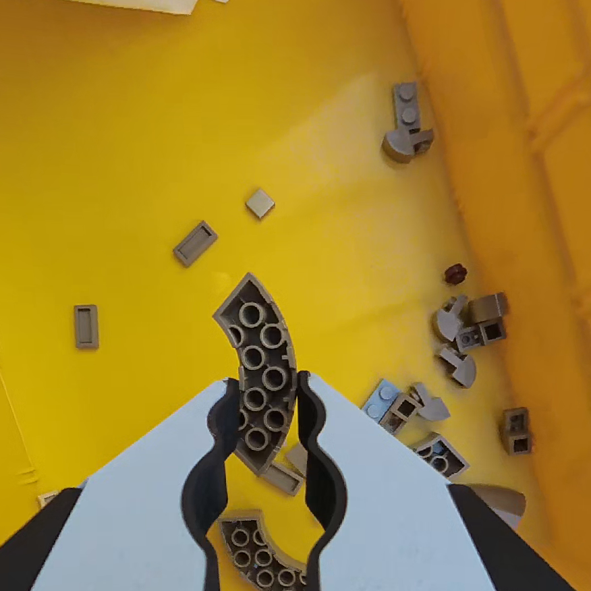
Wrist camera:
From where the picture was taken, pixel x=401, y=577 is about 7 cm away.
From where the picture was taken, the curved grey brick @ x=258, y=357 is about 15 cm away.
From where the picture was taken, the yellow bin @ x=59, y=147 is about 22 cm away.
From where the picture was taken, pixel x=245, y=146 is about 22 cm away.
From where the picture was taken, pixel x=181, y=445 is about 10 cm away.
From where the picture was taken, pixel x=373, y=39 is about 22 cm away.
The straight-line distance between the curved grey brick @ x=258, y=357 and the yellow bin @ x=59, y=147 is 12 cm.
